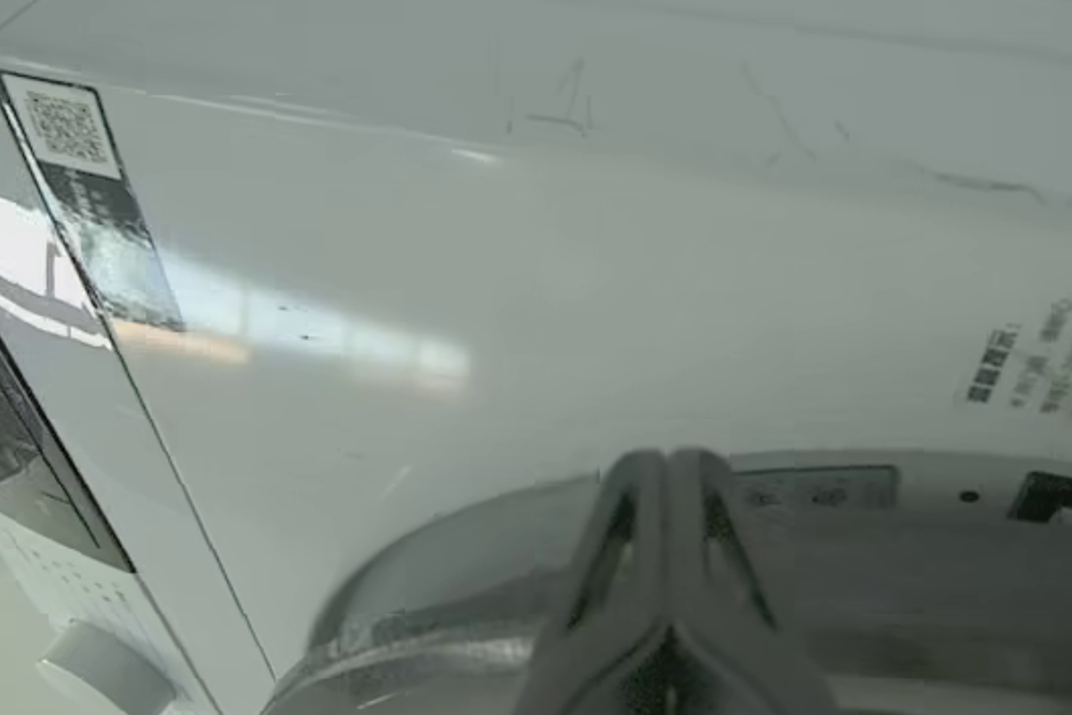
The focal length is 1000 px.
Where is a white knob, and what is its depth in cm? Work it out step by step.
Pixel: (92, 665)
Edges: (56, 643), (162, 714)
Span in pixels = √((162 − 56)² + (714 − 643)²) = 128 px
True span ≈ 5.1 cm
Depth = focal length × true span ÷ span in pixels = 1000 × 5.1 ÷ 128 = 39.8 cm
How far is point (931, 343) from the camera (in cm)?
19.4
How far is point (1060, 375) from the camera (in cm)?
19.4
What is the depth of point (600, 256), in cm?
19.4
